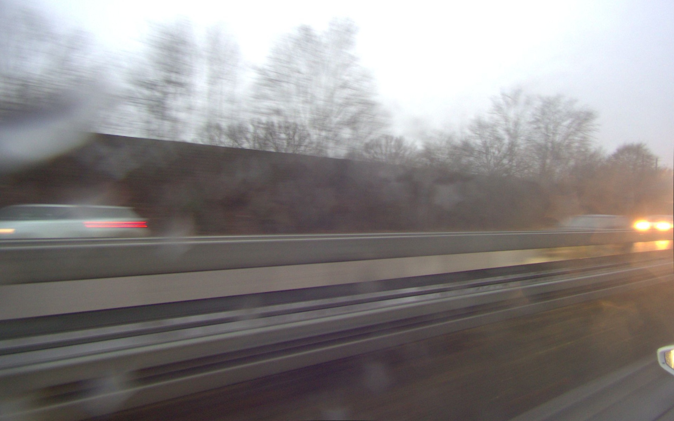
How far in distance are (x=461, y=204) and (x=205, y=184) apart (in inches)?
792

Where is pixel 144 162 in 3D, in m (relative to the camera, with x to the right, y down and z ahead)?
(-11.71, -2.89, 20.75)

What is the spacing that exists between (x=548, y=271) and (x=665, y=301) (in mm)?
2566

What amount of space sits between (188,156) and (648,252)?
73.2 feet

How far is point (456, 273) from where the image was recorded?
13.8 ft

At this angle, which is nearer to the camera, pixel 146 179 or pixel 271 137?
pixel 146 179

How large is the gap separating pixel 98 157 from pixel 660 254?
24.0m

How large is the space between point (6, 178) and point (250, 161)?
493 inches

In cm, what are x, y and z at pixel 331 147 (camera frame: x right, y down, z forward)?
(-56, -461, 2543)

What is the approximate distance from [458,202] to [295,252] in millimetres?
27825

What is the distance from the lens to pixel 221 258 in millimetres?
2198

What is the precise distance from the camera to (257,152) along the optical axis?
24317mm

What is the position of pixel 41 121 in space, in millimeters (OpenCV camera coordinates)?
(-12806, -3777, 14872)

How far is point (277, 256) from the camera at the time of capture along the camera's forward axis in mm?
2405

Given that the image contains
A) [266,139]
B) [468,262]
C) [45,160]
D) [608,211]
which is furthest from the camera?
[608,211]

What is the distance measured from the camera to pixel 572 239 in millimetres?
4443

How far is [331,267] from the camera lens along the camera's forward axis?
8.67 ft

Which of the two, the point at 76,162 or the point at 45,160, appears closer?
the point at 45,160

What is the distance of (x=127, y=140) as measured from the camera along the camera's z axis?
2039 centimetres

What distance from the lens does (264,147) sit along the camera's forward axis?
23831 millimetres

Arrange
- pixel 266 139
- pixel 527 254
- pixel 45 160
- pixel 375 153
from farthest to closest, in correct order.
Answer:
pixel 375 153 > pixel 266 139 > pixel 45 160 > pixel 527 254

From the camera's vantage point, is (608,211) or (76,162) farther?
(608,211)

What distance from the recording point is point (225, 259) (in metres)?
2.21
